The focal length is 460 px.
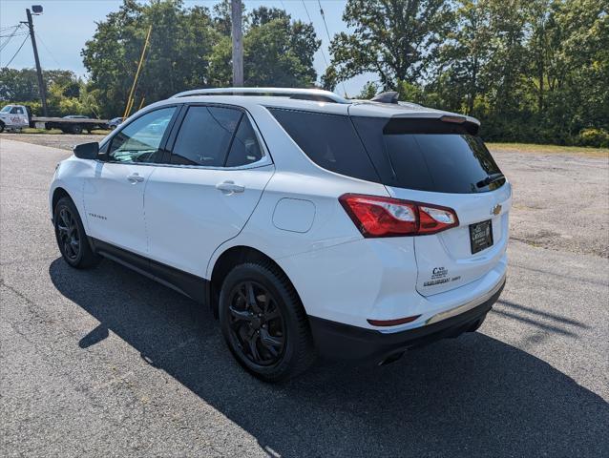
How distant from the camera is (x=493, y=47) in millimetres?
34344

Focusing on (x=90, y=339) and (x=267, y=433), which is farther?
(x=90, y=339)

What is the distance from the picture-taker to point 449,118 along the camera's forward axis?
2857 millimetres

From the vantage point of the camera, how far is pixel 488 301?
111 inches

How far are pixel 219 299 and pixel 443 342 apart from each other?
1742 millimetres

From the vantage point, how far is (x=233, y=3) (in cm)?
1062

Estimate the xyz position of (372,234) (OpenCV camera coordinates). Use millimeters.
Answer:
(342, 26, 2303)

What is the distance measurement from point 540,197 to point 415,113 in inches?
355

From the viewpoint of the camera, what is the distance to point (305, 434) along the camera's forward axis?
246 cm

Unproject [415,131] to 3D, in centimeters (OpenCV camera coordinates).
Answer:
(65, -57, 266)

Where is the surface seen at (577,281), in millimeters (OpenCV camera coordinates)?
(2940, 570, 4934)

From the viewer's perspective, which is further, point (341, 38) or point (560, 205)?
point (341, 38)

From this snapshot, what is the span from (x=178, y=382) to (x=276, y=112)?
5.93 feet

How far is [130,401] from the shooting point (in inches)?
105

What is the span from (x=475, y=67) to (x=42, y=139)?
30501mm

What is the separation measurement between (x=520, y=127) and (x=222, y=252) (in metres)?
33.4

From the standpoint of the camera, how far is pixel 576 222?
781 centimetres

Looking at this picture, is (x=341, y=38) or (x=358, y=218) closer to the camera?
(x=358, y=218)

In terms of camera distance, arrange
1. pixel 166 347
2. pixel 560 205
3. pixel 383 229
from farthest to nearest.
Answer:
pixel 560 205, pixel 166 347, pixel 383 229

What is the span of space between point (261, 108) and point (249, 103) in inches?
5.2

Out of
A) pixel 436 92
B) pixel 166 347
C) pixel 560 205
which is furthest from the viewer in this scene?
pixel 436 92

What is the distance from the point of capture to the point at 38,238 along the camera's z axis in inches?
231

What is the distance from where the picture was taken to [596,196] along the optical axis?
10.4 m
